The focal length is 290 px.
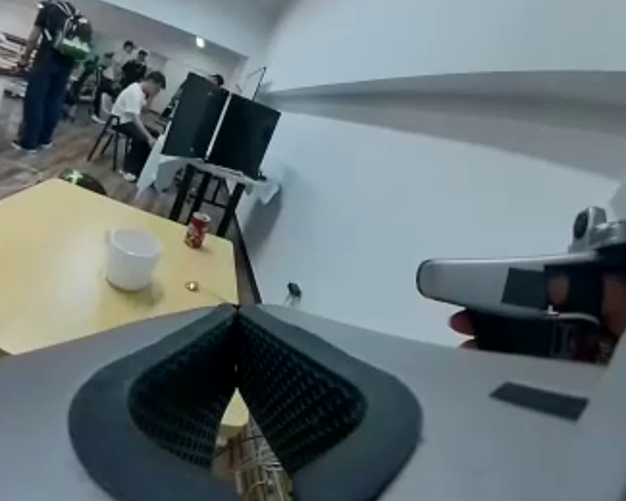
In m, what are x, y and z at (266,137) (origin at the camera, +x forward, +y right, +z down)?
(1.766, -0.281, -0.719)

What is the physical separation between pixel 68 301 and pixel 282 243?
156.5 cm

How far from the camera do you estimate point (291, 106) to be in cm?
247.5

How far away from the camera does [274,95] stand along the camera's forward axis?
107.60 inches

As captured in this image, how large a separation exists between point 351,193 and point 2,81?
2.980 metres

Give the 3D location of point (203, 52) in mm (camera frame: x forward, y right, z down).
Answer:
(3871, -1746, -3291)

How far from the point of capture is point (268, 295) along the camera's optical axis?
1.886 meters

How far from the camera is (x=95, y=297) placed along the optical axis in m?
0.434

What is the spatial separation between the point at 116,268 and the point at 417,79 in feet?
3.650

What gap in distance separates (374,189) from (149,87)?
9.468 feet

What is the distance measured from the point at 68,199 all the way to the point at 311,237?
3.998 feet

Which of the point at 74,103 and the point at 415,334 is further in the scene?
the point at 74,103

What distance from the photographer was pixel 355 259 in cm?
128.5

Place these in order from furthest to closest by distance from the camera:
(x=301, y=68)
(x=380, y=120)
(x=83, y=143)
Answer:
(x=83, y=143)
(x=301, y=68)
(x=380, y=120)

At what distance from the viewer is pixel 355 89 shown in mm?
1419

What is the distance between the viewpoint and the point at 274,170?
2.441 metres

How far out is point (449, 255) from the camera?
90.1 centimetres

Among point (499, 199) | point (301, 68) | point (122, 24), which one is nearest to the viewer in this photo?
point (499, 199)

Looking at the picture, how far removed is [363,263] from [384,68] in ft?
2.669

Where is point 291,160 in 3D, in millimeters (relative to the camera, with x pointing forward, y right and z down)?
(2144, -145, -670)

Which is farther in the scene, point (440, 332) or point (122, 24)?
point (122, 24)

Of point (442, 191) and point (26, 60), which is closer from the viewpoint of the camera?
point (442, 191)

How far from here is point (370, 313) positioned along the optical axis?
44.52 inches
